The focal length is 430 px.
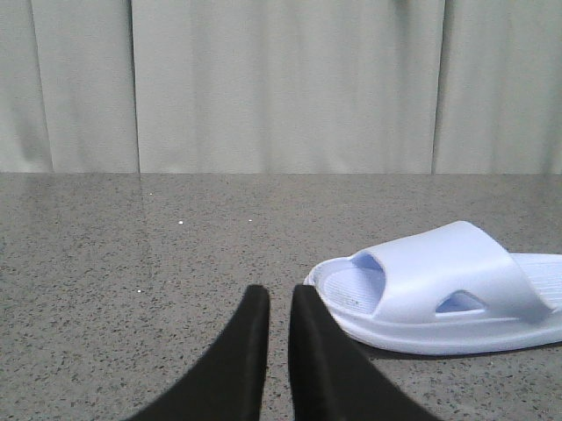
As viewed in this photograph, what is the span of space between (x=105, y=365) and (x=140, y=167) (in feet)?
1.364

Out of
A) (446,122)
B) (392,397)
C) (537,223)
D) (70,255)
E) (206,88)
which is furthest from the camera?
(446,122)

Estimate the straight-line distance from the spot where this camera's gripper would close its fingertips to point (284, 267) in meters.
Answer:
0.253

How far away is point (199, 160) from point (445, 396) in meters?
0.476

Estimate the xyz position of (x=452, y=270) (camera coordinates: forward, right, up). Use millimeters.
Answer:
(266, 105, -47)

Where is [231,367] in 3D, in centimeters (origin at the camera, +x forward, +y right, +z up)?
(7.4, -0.9, -3.0)

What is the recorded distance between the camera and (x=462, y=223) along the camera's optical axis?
1.023 ft

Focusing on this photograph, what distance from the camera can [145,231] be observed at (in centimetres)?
43.4

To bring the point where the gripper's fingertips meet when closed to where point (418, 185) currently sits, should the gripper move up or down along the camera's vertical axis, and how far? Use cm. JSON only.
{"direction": "up", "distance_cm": 4.3}

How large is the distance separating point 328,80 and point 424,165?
196 mm

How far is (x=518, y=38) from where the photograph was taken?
634mm

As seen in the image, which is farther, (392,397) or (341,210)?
(341,210)

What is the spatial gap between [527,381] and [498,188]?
0.396m

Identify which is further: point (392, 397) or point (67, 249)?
point (67, 249)

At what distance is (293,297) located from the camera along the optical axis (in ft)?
0.341

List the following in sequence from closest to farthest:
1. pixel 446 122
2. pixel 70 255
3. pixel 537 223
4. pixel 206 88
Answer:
pixel 70 255, pixel 537 223, pixel 206 88, pixel 446 122

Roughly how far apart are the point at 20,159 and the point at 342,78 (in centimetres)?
47.5

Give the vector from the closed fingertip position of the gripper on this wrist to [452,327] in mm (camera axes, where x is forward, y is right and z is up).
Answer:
(142, 102, -47)

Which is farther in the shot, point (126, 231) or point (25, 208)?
point (25, 208)

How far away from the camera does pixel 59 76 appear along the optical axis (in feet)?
1.896

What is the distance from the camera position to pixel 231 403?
6.4 cm

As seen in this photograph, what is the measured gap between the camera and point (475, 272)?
0.263 metres

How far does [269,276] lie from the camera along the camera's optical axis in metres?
0.352

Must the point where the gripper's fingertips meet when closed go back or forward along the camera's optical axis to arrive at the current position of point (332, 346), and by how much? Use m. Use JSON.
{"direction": "back", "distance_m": 0.034}

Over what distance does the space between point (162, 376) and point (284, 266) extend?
0.149 m

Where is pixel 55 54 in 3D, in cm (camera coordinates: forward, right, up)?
(56.8, -29.3, 18.0)

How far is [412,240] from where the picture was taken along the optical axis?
0.311 metres
